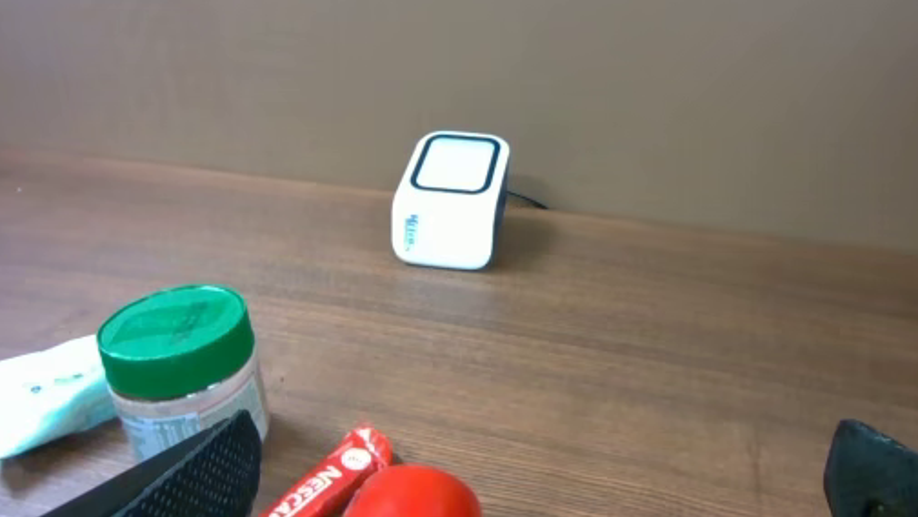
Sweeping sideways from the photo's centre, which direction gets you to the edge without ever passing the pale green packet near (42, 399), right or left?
right
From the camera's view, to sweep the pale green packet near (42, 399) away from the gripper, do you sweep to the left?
yes
